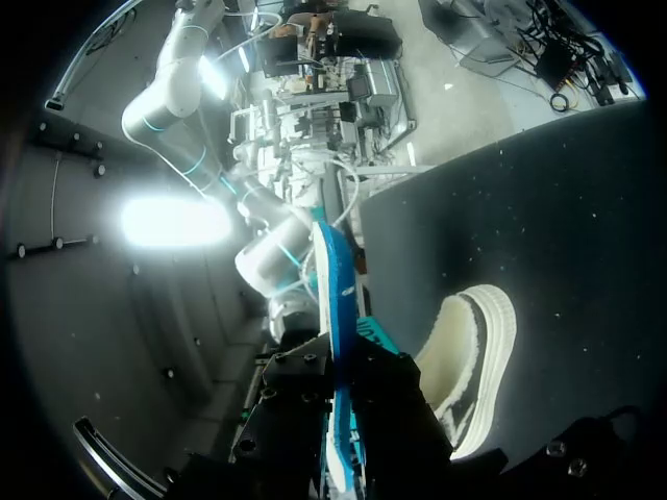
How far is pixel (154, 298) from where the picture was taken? Roughly 224.6 centimeters from the viewpoint.
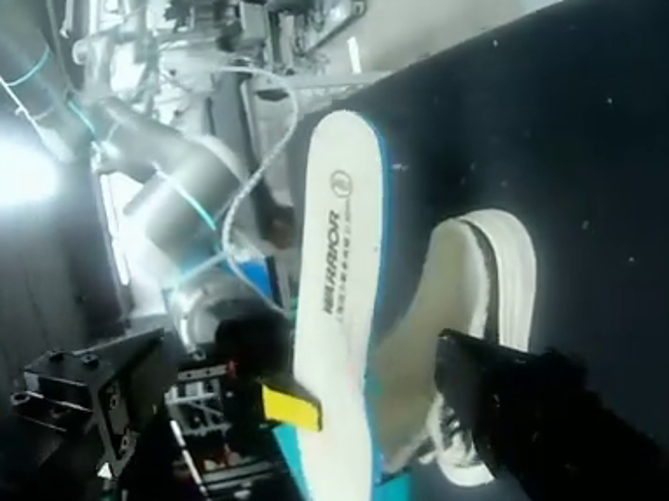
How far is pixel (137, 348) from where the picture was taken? Roughly 8.2 centimeters from the viewpoint.
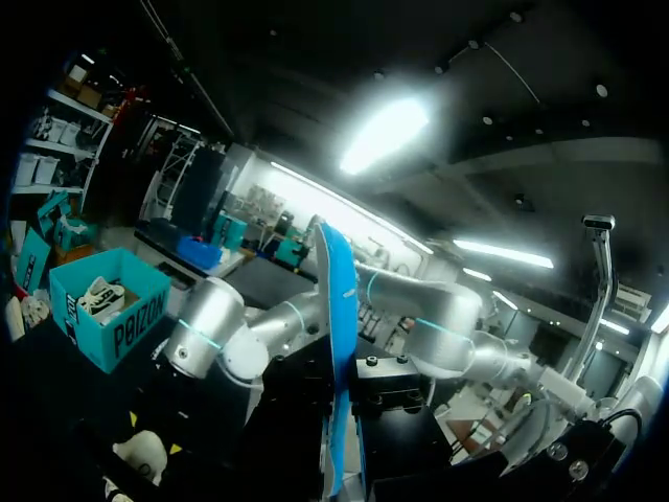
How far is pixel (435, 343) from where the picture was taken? Roughly 35.7 centimeters from the viewpoint.
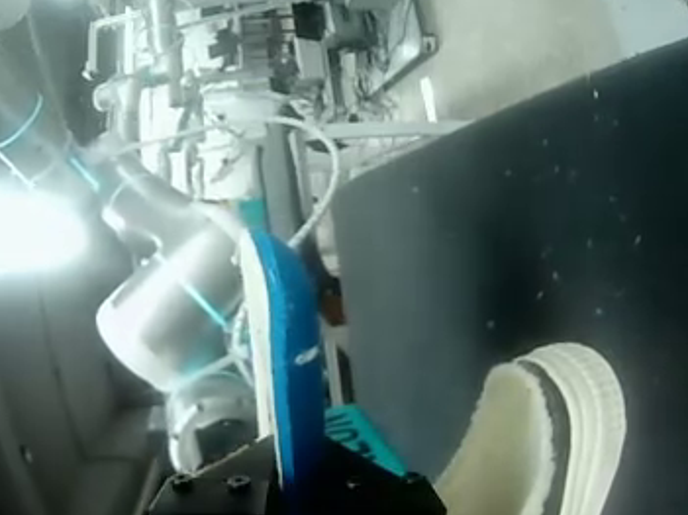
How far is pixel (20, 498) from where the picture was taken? Roughly 231.6 centimeters from the viewpoint.
